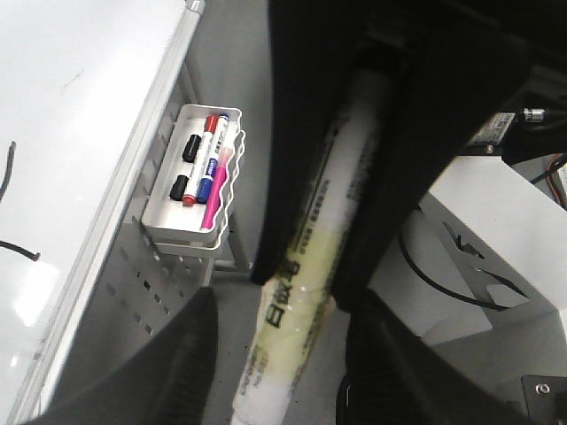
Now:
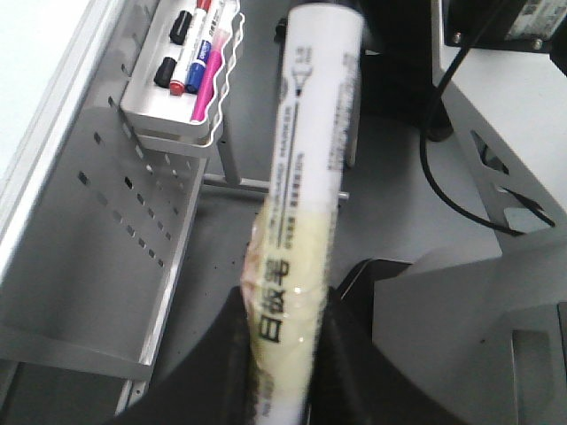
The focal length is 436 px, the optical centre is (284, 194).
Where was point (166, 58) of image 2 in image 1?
[179, 176]
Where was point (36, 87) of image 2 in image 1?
[82, 228]
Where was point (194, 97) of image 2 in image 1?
[203, 207]
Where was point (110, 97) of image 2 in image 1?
[133, 216]
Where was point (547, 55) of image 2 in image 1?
[499, 157]
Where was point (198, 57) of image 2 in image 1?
[207, 173]
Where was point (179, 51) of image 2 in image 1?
[190, 169]
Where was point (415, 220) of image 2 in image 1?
[421, 293]
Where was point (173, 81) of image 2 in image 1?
[185, 195]
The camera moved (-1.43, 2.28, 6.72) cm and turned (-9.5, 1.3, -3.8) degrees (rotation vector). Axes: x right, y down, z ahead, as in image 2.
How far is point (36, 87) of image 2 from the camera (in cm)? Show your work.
Same point in image 1: (82, 228)
Lens distortion: small
With the camera's turn undone = (82, 228) rotated by (9.5, -1.3, 3.8) degrees = (70, 142)
Shift in y = 142 − 87 = 55 px
Pixels from centre = 142 − 194 = -52 px
Depth = (focal length × move down − pixels from centre × move ahead) ÷ shift = (436 × 2.28 − (-52) × 6.72) ÷ 55 = (994.08 − (-349.44)) ÷ 55 = 1343.52 ÷ 55 = 24.4 cm
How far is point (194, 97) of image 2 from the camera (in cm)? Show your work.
Same point in image 1: (203, 207)
Lens distortion: small
With the camera's turn undone = (203, 207) rotated by (9.5, -1.3, 3.8) degrees = (194, 128)
Shift in y = 128 − 97 = 31 px
Pixels from centre = 128 − 194 = -66 px
Depth = (focal length × move down − pixels from centre × move ahead) ÷ shift = (436 × 2.28 − (-66) × 6.72) ÷ 31 = (994.08 − (-443.52)) ÷ 31 = 1437.6 ÷ 31 = 46.4 cm
